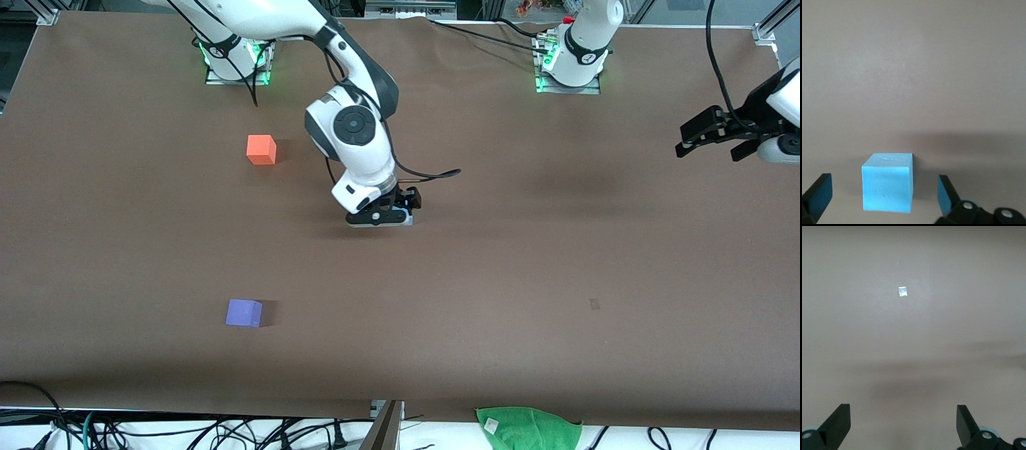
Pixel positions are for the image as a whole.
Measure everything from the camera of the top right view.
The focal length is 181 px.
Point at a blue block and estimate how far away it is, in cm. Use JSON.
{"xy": [887, 182], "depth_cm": 21.3}
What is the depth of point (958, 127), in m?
0.267
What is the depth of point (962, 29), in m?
0.257
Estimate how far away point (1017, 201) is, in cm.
26.2
